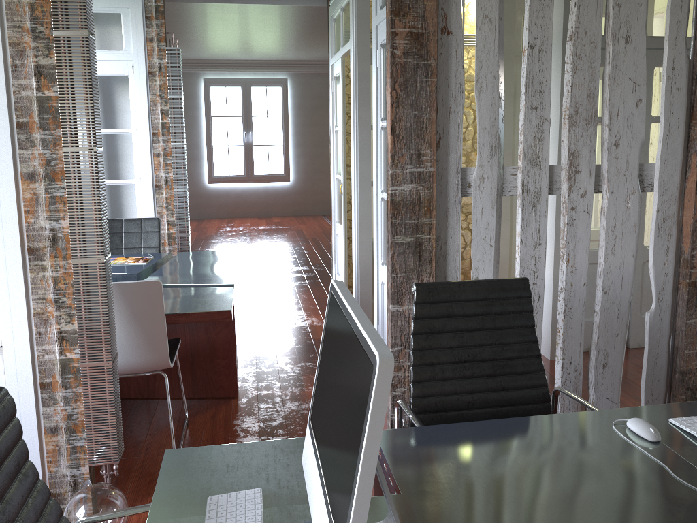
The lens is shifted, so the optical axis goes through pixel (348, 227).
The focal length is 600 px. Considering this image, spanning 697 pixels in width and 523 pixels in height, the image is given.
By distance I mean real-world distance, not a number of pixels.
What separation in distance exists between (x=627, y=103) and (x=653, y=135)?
11.5ft

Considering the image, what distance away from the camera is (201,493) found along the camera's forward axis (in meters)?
1.34

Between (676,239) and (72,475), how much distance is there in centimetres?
262

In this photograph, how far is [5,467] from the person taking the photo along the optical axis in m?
1.16

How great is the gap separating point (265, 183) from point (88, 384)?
9.76m

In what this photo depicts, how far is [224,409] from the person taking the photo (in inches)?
135

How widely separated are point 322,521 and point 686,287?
2.12 metres

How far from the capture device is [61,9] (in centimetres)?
206

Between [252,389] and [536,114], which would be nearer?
[536,114]

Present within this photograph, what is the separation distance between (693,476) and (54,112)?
2197 mm

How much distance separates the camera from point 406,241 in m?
2.30

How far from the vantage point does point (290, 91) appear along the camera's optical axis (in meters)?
11.7

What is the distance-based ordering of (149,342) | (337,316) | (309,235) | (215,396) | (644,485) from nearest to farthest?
(337,316) < (644,485) < (149,342) < (215,396) < (309,235)

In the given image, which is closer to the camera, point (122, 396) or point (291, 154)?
point (122, 396)

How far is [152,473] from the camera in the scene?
2771mm

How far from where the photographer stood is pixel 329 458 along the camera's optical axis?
105cm

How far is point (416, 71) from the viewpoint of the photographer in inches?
87.2

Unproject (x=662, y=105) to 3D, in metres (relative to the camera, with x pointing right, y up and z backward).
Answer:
(1.28, 0.50, -2.45)

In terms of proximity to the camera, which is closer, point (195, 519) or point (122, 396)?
point (195, 519)

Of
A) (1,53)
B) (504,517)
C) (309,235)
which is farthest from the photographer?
(309,235)

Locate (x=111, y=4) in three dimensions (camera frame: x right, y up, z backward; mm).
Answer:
(-1944, 1835, -4954)

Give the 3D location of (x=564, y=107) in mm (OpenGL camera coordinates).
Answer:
(856, 475, -2387)

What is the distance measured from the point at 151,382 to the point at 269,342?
1.14 metres
